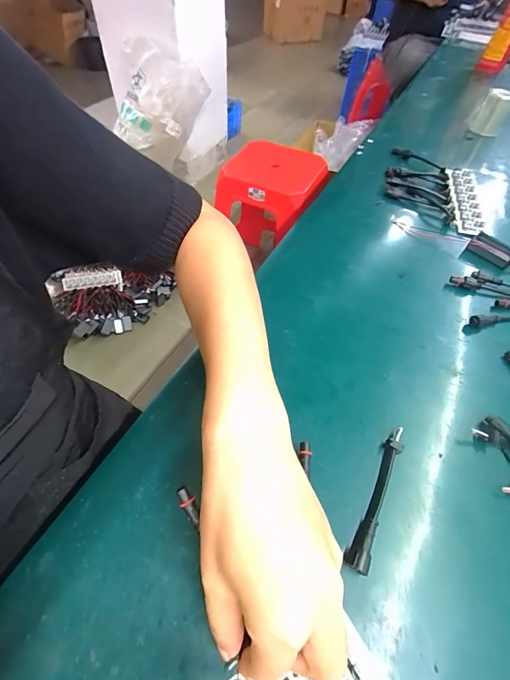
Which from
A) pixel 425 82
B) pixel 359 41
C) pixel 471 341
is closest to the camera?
pixel 471 341

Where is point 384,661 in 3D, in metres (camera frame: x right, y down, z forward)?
(0.075, 0.187, 0.197)

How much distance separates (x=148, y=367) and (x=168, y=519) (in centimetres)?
101.3

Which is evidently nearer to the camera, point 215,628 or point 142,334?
point 215,628

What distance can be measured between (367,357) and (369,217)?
0.23m

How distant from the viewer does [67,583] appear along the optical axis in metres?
0.21

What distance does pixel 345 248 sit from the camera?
0.40 meters

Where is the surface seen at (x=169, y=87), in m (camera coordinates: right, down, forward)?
(-0.358, -1.059, 1.421)

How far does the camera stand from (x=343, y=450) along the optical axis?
0.924 feet

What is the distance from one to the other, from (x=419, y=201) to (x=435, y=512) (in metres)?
0.42

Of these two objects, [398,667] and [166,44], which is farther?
[166,44]

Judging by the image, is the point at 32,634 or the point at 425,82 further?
the point at 425,82

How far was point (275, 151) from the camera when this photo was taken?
107.5 cm

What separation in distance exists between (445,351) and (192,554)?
0.29 meters

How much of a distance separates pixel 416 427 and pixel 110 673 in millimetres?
262

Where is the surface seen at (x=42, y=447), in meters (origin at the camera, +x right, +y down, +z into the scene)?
(-0.187, 0.095, 0.299)

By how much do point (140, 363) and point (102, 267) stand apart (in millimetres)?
360

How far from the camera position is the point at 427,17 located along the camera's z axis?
1.49 m

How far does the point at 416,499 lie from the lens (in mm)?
254

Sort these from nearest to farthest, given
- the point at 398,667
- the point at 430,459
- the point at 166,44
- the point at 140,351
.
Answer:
1. the point at 398,667
2. the point at 430,459
3. the point at 140,351
4. the point at 166,44

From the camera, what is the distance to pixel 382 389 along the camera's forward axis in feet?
1.01

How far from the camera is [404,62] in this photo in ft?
4.87

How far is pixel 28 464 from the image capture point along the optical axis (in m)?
0.29
